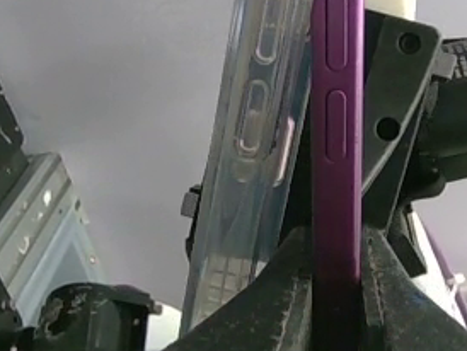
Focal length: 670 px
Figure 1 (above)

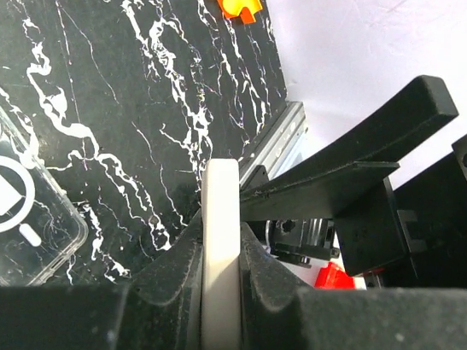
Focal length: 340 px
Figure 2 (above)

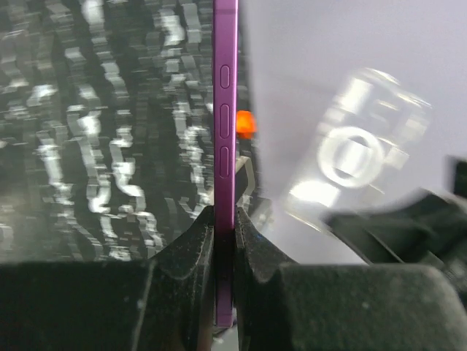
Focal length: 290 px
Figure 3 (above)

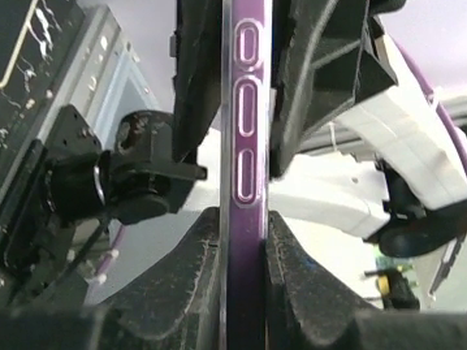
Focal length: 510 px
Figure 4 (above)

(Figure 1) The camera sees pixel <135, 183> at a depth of 30.5 inches.
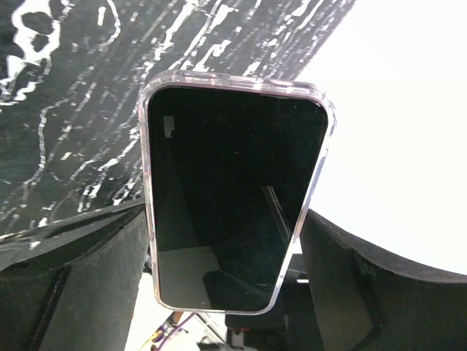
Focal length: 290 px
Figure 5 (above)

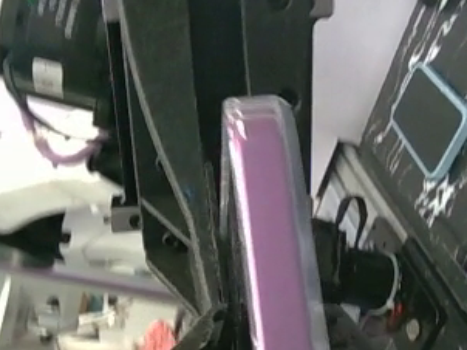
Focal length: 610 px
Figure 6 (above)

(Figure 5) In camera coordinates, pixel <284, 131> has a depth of 4.3 inches.
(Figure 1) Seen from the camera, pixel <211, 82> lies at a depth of 27.4 inches.
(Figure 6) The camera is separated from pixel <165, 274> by 8.5 inches.
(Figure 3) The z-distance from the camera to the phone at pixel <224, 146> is 4.1 inches.
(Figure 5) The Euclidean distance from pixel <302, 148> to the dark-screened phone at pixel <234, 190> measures 1.3 inches.
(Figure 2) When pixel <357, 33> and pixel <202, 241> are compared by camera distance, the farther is pixel <357, 33>.
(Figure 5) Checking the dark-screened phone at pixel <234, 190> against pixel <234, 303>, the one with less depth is the dark-screened phone at pixel <234, 190>.
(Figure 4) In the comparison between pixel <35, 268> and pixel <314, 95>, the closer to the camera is pixel <314, 95>.
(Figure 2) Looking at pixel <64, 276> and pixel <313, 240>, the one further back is pixel <313, 240>.
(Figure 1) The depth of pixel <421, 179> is 13.4 inches.
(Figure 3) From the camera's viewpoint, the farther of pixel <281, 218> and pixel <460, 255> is pixel <281, 218>.
